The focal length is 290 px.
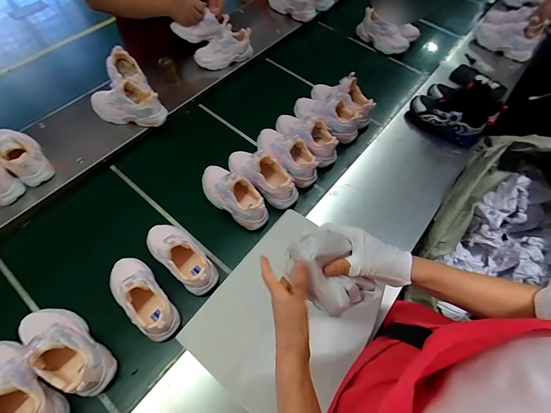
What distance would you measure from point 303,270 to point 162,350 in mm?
402

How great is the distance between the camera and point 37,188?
0.704 m

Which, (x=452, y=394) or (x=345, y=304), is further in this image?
(x=345, y=304)

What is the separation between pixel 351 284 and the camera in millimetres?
376

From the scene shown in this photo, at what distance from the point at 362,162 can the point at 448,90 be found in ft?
1.101

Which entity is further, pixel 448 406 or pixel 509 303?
pixel 509 303

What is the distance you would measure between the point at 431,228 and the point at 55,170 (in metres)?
0.934

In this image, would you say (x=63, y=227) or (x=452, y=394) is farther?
(x=63, y=227)

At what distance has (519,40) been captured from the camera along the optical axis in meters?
0.937

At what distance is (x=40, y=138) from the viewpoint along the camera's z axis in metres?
2.109

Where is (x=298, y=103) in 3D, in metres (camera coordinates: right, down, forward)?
(0.070, -0.306, 0.865)

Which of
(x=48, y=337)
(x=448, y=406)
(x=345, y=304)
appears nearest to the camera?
(x=448, y=406)

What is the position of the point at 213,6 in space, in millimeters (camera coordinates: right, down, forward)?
(-190, -610, 887)

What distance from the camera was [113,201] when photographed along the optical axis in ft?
2.567

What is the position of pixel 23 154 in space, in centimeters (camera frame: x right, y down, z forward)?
(-56.0, -11.5, 64.4)

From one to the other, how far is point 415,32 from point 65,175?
1.197 m

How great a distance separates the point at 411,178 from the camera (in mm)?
760

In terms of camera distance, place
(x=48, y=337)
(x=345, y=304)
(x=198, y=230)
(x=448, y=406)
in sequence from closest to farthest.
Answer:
(x=448, y=406), (x=345, y=304), (x=48, y=337), (x=198, y=230)

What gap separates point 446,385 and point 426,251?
0.483 m

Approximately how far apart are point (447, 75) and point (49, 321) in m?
1.252

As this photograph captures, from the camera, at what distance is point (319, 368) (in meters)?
0.528

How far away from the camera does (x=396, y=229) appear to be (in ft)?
2.238

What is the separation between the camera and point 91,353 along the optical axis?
50.9 cm
